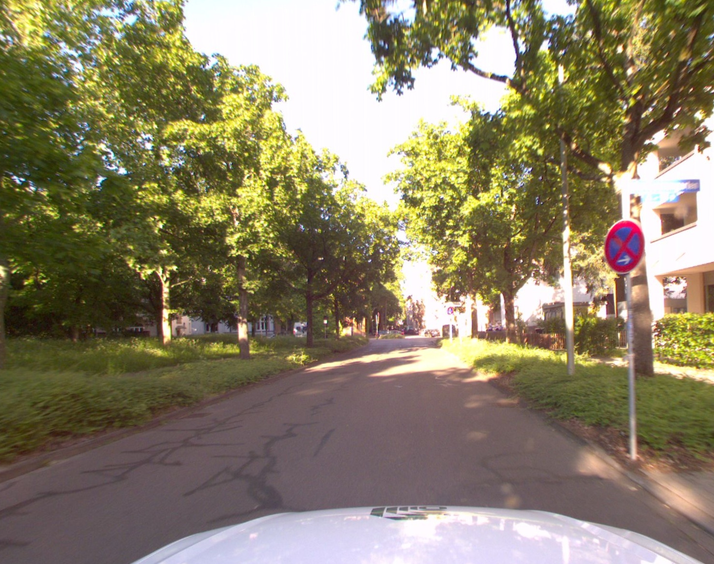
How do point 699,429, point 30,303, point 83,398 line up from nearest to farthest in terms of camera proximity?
1. point 699,429
2. point 83,398
3. point 30,303

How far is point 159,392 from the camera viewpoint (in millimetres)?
9560

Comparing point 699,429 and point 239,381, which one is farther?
point 239,381

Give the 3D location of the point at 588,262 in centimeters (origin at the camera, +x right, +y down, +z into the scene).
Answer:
(1345, -115, 2605)

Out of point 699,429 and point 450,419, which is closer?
point 699,429

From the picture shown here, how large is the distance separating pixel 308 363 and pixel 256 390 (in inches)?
339

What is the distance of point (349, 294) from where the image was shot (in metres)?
38.2

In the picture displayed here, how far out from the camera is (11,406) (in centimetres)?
639

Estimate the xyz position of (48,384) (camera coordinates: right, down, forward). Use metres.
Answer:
(-4.59, 1.55, 7.41)

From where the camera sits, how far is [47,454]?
6481 millimetres

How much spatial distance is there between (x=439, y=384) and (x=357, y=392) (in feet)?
8.18

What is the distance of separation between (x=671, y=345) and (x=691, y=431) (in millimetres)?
10004

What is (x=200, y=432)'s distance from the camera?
7831 millimetres

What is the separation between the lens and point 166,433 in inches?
314

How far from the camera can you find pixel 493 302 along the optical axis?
198 ft

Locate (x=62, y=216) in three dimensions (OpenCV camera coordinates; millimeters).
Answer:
(-4953, -1048, 8651)

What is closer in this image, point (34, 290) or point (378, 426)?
point (378, 426)

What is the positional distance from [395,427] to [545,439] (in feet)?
7.45

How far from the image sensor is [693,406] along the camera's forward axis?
5.23 metres

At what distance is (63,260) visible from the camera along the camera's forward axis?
823cm

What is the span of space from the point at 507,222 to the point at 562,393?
9.58 meters

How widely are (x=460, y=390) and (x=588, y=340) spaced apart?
11.9m

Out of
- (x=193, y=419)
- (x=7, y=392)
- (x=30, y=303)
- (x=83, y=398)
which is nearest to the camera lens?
(x=7, y=392)
